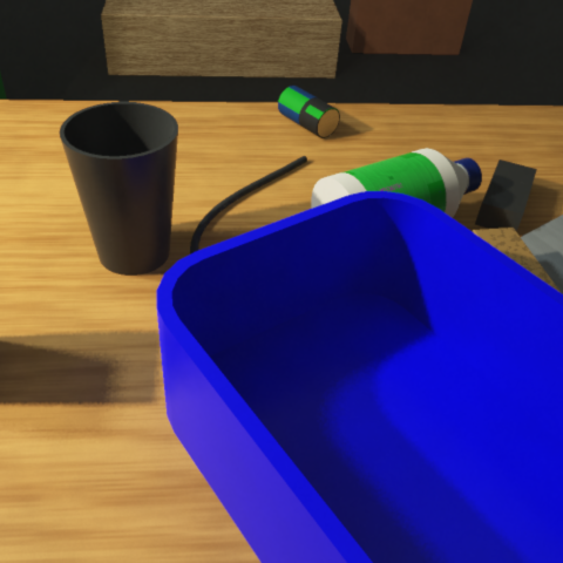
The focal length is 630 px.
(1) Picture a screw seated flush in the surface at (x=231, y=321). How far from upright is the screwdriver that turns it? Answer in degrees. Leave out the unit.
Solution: 90
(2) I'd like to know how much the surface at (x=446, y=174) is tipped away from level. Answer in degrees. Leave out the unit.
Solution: 36
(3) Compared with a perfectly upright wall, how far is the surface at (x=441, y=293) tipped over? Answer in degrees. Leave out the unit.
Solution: 0
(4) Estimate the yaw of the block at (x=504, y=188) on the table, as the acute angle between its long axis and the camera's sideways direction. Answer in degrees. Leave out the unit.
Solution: 65
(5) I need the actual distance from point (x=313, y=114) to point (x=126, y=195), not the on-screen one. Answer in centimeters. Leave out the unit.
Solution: 28
